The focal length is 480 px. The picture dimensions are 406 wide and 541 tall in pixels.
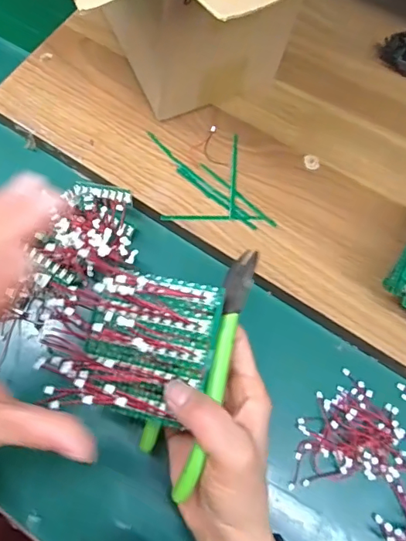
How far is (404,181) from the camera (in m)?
0.446

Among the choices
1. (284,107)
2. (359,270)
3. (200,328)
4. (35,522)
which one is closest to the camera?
(200,328)

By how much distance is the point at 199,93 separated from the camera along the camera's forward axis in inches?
17.08

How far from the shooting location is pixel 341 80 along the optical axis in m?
0.479

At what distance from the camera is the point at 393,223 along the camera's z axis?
1.412 ft

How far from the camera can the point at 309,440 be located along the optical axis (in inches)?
15.84

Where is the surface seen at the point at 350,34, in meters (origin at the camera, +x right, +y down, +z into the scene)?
(0.150, -0.244, 0.487)

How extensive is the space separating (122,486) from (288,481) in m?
0.124

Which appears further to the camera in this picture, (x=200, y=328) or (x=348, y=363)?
(x=348, y=363)

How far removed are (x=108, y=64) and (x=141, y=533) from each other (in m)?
0.409

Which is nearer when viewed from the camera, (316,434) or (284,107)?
(316,434)

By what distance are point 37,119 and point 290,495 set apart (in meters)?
0.382

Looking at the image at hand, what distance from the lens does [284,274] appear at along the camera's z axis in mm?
413

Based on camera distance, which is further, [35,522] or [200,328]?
[35,522]

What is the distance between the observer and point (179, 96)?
423 mm

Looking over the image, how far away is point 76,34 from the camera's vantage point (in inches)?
18.45

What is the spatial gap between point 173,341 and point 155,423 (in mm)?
69

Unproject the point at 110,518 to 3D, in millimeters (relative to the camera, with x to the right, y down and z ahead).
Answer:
(-70, 179, 380)

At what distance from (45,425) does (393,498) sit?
0.907ft

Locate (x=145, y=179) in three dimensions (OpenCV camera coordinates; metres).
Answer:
(-0.053, -0.084, 0.428)

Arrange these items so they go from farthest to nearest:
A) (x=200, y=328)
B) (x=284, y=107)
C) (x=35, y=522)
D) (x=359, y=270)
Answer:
(x=284, y=107)
(x=359, y=270)
(x=35, y=522)
(x=200, y=328)

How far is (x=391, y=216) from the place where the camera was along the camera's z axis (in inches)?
17.00

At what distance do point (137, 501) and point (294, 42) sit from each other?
0.437 metres
